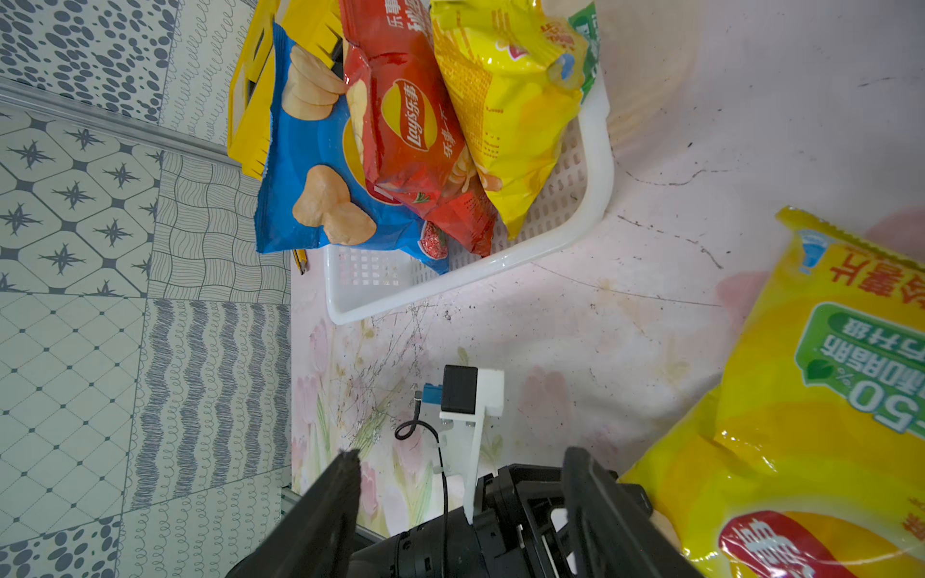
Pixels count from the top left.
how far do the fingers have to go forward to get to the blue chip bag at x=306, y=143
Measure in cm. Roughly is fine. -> 20
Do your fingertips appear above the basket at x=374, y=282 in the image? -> no
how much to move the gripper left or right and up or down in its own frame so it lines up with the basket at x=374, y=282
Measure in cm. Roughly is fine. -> left 12 / down 10
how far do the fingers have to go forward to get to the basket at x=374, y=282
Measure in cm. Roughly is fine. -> 32
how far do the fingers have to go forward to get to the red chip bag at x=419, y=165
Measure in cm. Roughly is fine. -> 14
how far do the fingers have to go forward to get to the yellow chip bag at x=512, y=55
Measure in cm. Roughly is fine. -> 11
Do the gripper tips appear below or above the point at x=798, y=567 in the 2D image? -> above
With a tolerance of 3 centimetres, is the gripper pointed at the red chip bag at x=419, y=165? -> no
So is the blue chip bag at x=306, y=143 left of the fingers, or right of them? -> left
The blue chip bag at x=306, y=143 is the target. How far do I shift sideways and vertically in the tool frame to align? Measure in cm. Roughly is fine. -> left 12 / up 7
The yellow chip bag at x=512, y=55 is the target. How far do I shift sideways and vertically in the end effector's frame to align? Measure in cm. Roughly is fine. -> right 2 / up 11
